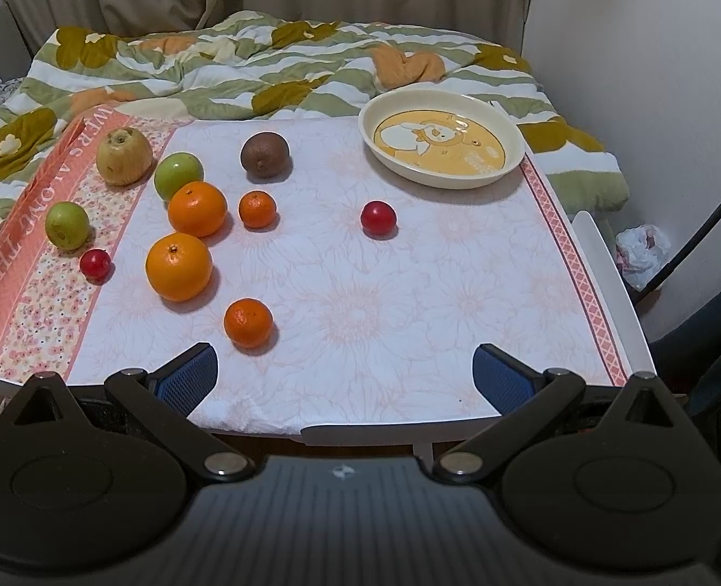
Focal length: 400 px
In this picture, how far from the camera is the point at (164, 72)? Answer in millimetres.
906 mm, roughly.

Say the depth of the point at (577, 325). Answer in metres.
That's 0.319 m.

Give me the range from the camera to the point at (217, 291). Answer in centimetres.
The point at (217, 291) sits about 33.3 cm away.

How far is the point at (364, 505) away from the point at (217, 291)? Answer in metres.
They're about 0.310 m apart.

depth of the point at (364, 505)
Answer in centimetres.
About 5.1 cm from the camera.

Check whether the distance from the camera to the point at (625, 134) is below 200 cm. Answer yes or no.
yes

